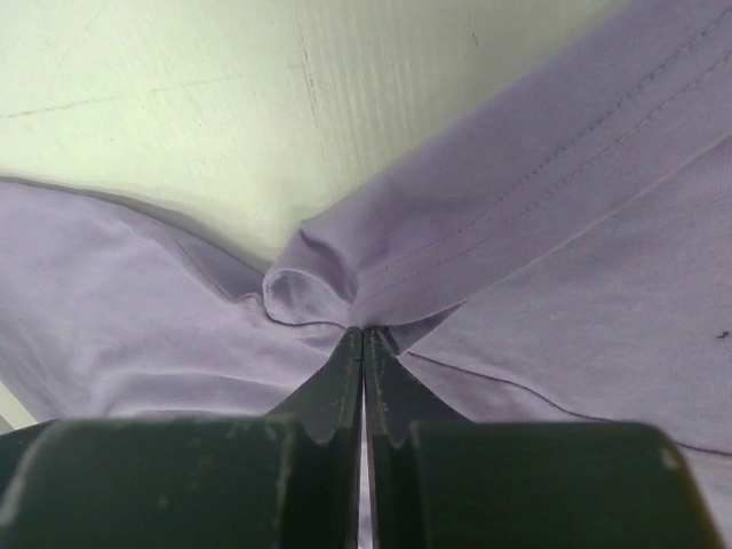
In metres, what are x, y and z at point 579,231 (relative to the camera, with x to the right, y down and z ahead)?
(0.069, -0.015, 0.145)

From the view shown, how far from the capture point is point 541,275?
6.23 inches

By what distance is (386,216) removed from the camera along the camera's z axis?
162 millimetres

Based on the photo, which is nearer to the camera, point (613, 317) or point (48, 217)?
point (613, 317)

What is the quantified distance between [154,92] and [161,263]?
3.58 inches

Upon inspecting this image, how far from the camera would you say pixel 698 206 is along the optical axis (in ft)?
0.430

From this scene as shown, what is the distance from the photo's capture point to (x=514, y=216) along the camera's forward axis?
14.9 centimetres

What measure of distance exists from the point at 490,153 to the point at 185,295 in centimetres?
18.0

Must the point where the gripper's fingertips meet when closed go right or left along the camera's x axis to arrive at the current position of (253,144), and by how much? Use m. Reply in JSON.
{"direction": "left", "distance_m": 0.044}

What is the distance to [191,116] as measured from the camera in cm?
18.1

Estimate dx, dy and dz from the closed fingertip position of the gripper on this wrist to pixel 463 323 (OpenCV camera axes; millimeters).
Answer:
(40, 0, 29)

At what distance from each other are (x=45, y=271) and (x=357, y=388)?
30.1cm

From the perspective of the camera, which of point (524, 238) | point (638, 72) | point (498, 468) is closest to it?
point (498, 468)

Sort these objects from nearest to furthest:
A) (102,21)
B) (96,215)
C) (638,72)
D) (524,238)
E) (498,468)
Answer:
(498,468) < (638,72) < (524,238) < (102,21) < (96,215)

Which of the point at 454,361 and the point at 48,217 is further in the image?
the point at 48,217

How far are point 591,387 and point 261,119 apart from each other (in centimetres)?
16.7

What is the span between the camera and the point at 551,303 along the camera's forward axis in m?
0.164

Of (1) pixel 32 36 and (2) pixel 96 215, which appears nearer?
(1) pixel 32 36

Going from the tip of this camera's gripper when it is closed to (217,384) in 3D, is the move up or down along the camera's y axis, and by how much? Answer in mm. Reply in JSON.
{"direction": "down", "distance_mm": 49}

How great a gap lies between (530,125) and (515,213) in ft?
0.093

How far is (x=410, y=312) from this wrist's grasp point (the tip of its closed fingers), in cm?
2.7

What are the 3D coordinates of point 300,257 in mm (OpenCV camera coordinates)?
(-26, -8, 174)

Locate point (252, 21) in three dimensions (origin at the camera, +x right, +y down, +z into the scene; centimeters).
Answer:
(-3.9, -8.7, 14.9)

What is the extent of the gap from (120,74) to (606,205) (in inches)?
7.59

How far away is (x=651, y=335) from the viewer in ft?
0.527

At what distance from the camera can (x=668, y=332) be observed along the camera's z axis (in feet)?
0.517

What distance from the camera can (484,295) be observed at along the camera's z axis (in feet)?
0.552
